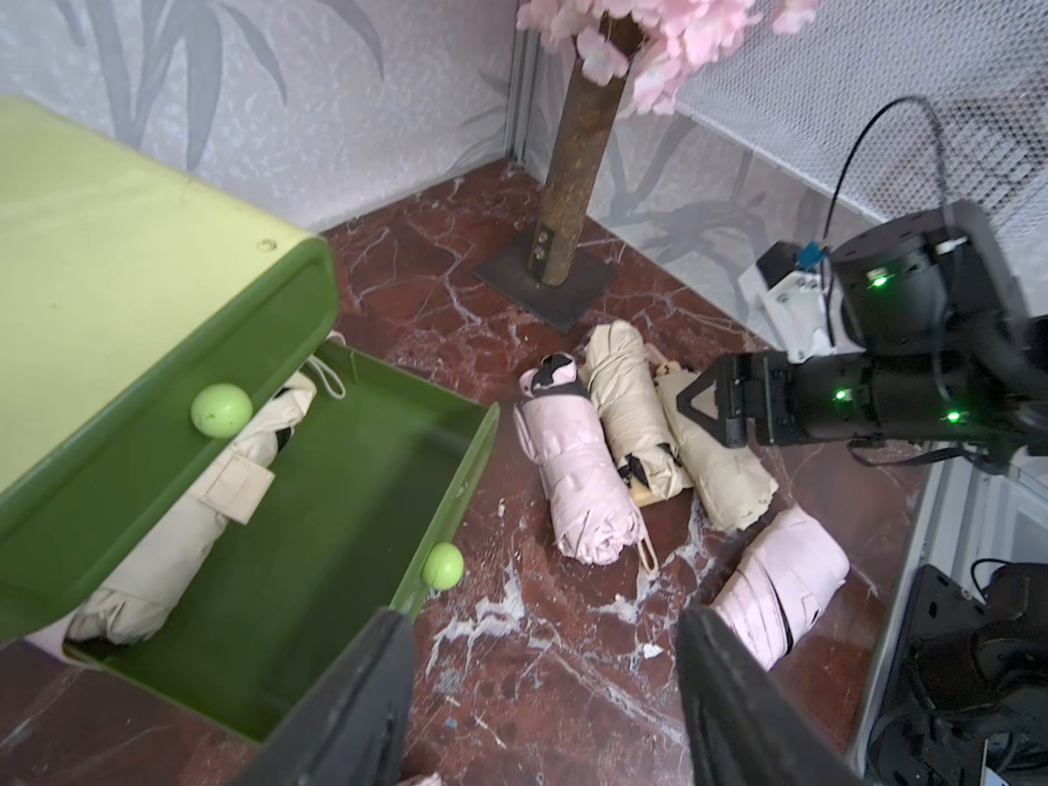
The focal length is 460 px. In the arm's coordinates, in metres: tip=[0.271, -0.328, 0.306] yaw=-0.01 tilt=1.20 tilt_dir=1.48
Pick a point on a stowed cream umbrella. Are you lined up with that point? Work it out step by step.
Stowed cream umbrella: pixel (172, 531)
Going straight down, the gripper lands at: (459, 755)
Gap right in the picture ≈ -0.163 m
Gap up in the picture ≈ 0.074 m
Picture right, in the arm's axes = (cos(yaw), sin(yaw)) = (cos(-0.01), sin(-0.01)) = (1.000, -0.010)
Picture up, in the arm's axes = (-sin(yaw), cos(yaw)) = (0.010, 1.000)
Move = gap right × picture right + gap up × picture up = -0.163 × (1.000, -0.010) + 0.074 × (0.010, 1.000) = (-0.162, 0.076) m
Goal = tip + move = (0.271, -0.328) + (-0.162, 0.076) = (0.109, -0.252) m
Distance to move = √((-0.162)² + 0.076²) = 0.179 m
Lined up (within 0.02 m)? 0.179 ≥ 0.02, so no
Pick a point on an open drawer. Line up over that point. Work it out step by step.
Open drawer: pixel (316, 566)
Going straight down, the gripper lands at: (459, 755)
Gap right in the picture ≈ -0.101 m
Gap up in the picture ≈ 0.078 m
Picture right, in the arm's axes = (cos(yaw), sin(yaw)) = (cos(-0.01), sin(-0.01)) = (1.000, -0.010)
Picture up, in the arm's axes = (-sin(yaw), cos(yaw)) = (0.010, 1.000)
Move = gap right × picture right + gap up × picture up = -0.101 × (1.000, -0.010) + 0.078 × (0.010, 1.000) = (-0.100, 0.079) m
Goal = tip + move = (0.271, -0.328) + (-0.100, 0.079) = (0.171, -0.249) m
Distance to move = √((-0.100)² + 0.079²) = 0.127 m
Lined up already (within 0.02 m)? 0.127 ≥ 0.02, so no
